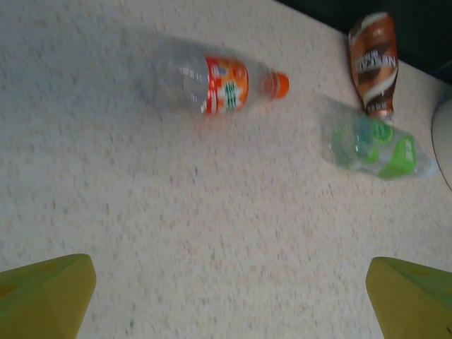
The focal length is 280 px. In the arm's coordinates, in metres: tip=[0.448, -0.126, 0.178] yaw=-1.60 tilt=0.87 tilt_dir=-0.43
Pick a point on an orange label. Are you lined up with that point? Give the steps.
Orange label: pixel (228, 73)
Going straight down, the gripper lands at: (150, 262)
Offset right in the picture ~ 0.044 m
Offset up in the picture ~ 0.160 m
Picture right, in the arm's axes = (cos(yaw), sin(yaw)) = (cos(-1.60), sin(-1.60)) = (-0.029, -1.000)
Picture up, in the arm's axes = (-sin(yaw), cos(yaw)) = (1.000, -0.029)
Move = offset right * picture right + offset up * picture up = 0.044 * (-0.029, -1.000) + 0.160 * (1.000, -0.029) = (0.159, -0.049) m
New position = tip + move = (0.448, -0.126) + (0.159, -0.049) = (0.607, -0.175) m
Distance to move = sqrt(0.159**2 + (-0.049)**2) = 0.166 m
Lined up (within 0.02 m)? 0.166 >= 0.02, so no
